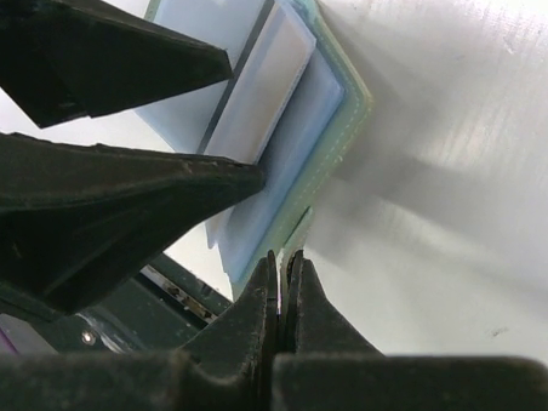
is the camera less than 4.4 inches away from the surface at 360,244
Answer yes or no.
No.
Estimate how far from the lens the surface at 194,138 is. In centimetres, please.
~23.9 centimetres.
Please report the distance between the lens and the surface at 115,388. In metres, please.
~0.034 metres.
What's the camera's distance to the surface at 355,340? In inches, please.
~3.3 inches.
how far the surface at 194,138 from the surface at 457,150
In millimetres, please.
~127 millimetres.
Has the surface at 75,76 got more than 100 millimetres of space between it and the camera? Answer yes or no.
Yes.
